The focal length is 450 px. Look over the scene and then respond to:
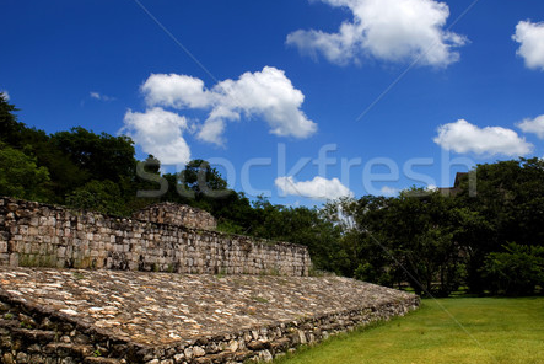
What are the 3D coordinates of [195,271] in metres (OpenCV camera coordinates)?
(-2.25, 2.65, 13.82)

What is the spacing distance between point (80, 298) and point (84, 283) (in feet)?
3.40

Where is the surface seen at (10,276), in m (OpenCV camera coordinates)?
(-4.18, 1.51, 7.66)

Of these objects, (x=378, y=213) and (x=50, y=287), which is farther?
(x=378, y=213)

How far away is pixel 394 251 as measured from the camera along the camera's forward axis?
33951mm

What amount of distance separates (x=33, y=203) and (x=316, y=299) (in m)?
8.80

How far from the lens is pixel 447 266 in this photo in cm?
3431

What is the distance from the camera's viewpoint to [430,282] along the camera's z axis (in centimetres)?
3291

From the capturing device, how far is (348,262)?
37405mm

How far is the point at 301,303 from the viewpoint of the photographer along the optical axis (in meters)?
13.3

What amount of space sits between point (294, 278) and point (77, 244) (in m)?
10.1

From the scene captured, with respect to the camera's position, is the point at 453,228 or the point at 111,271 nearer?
the point at 111,271

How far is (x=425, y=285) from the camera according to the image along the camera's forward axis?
3448 cm

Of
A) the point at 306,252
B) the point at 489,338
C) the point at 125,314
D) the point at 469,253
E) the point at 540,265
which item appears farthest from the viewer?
the point at 469,253

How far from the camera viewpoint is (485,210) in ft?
113

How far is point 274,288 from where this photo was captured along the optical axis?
14.5 metres

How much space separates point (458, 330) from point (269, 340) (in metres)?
7.54

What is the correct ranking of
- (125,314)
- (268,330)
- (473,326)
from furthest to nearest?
(473,326) → (268,330) → (125,314)

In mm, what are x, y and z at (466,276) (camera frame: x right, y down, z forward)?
(15025, 7279, 34254)

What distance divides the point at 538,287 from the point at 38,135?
1989 inches

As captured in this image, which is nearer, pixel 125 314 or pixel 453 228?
pixel 125 314

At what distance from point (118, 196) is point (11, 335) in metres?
42.6

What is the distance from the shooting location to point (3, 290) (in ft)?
22.1
